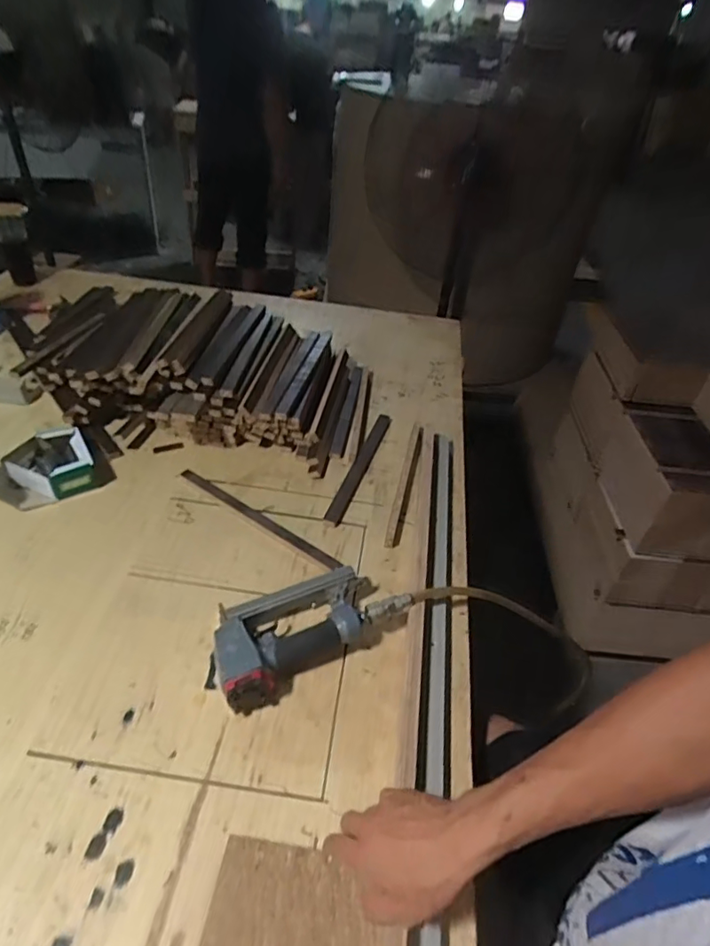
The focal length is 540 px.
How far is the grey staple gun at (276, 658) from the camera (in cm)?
67.4
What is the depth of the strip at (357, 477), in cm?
97.6
